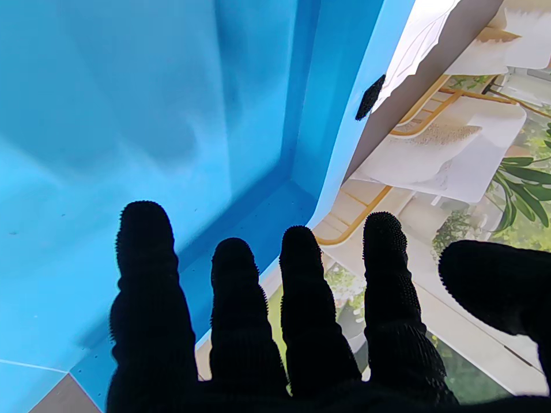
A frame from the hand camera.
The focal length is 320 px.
Does the gap between the lens and the blue file box @ (71, 114) exceed 20 cm?
Options: Yes | No
Answer:
No
So is the spot at (229, 34) further from the camera than 7.2 cm, would you say?
Options: No | Yes
Answer:
Yes
Is it more than 130 cm from the camera to the spot at (504, 22)?
Options: No | Yes
Answer:
No
